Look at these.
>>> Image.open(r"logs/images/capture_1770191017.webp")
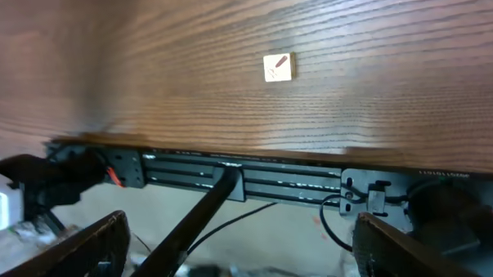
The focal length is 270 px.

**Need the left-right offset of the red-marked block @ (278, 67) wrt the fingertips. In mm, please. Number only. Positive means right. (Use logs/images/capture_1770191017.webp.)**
42

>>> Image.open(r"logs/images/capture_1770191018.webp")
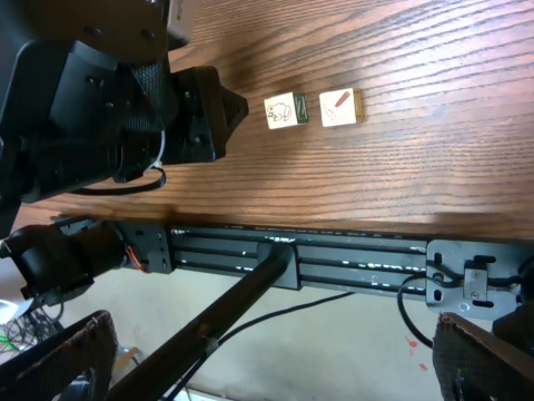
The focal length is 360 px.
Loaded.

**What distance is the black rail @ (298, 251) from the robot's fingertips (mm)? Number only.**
288

